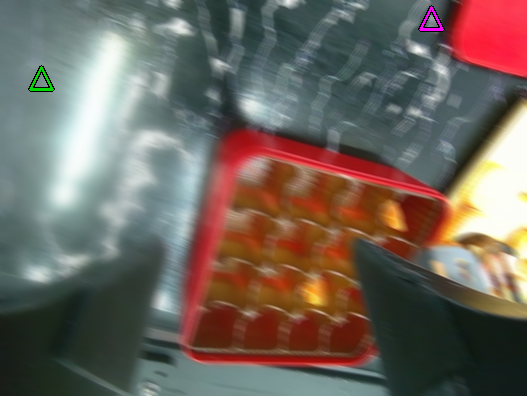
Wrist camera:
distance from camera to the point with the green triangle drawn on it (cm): 20.6
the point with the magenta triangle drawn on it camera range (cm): 24.6
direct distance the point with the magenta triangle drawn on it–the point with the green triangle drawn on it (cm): 28.4
